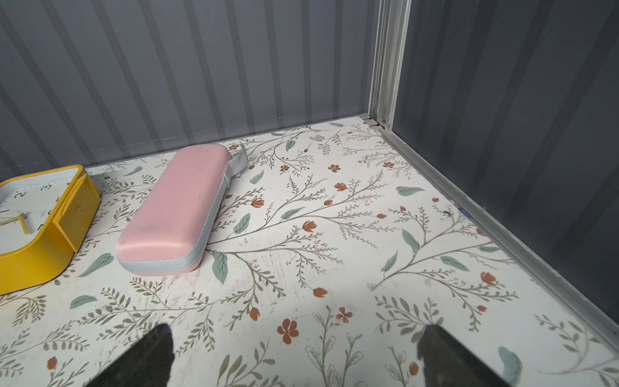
The depth of the pale pink case located at x=177, y=211 is 9.6in.
The nearer to the camera, of pixel x=548, y=151 and pixel x=304, y=152, is pixel x=548, y=151.
The distance between the lens and pixel x=90, y=141 is 15.7in.
